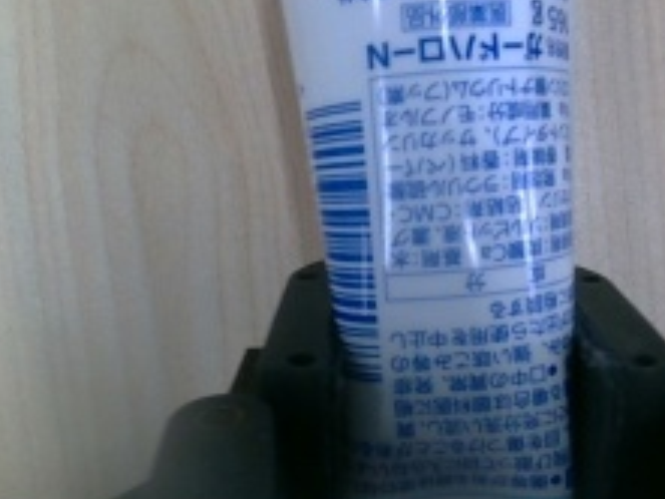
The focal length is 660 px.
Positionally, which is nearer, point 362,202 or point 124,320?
point 362,202

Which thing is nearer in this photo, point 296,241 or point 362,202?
point 362,202

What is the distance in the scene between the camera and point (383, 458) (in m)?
0.08

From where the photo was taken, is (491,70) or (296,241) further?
(296,241)

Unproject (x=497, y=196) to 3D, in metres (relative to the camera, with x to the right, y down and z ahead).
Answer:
(0.018, -0.006, 0.069)

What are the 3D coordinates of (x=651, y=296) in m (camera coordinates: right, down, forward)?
(0.056, 0.008, 0.110)

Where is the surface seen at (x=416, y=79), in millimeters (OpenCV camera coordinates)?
(9, -18, 68)

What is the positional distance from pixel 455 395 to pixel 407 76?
36 mm

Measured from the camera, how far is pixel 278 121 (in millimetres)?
114

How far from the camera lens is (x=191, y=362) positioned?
0.12m

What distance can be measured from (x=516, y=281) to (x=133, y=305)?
0.238 feet

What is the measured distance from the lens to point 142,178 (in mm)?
116

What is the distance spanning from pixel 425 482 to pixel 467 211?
3.2 cm

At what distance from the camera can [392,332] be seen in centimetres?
7.4

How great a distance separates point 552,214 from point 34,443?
10.1 cm

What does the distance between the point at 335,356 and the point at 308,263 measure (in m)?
0.04

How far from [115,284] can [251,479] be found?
0.07 metres

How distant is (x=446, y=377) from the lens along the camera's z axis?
2.89 inches

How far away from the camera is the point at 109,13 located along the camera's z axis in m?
0.11

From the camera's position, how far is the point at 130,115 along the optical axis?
115 millimetres

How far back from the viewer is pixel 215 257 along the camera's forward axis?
4.57 inches
